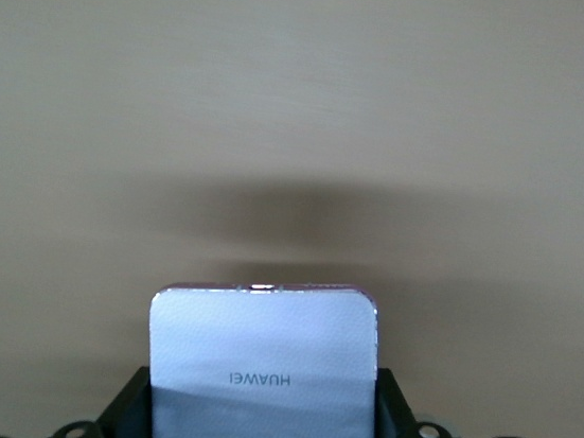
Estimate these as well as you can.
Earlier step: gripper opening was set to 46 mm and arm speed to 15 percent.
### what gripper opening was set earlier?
46 mm

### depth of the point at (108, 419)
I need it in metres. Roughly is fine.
0.12 meters

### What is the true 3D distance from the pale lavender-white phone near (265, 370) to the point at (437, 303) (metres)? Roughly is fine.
0.12 meters

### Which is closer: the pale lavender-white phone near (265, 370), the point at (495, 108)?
the pale lavender-white phone near (265, 370)

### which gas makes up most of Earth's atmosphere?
Nitrogen

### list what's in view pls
A pale Huawei phone, black gripper parts on either side of it, and a plain grey-beige surface with shadows.

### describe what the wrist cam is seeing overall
A pale bluish-white, rounded-corner item with upside-down lettering sits at the bottom of the frame, between two black gripper parts. Behind it is a plain grey-beige surface with soft, blurry shadows. Nothing else stands out in the scene.

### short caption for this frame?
Huawei phone between black gripper fingers

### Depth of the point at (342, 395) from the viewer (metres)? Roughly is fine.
0.13 meters

